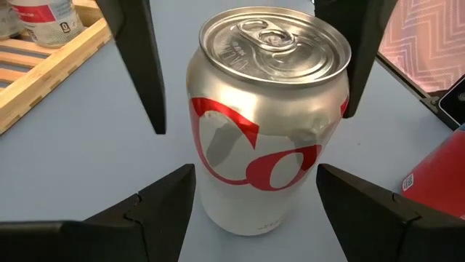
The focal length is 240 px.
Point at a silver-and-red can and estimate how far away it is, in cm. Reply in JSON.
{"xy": [269, 83], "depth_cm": 7.2}
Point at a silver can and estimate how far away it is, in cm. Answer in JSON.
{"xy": [11, 25], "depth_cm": 27.2}
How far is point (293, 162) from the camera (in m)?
0.087
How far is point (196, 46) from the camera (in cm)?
29.9
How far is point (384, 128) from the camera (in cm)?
22.9
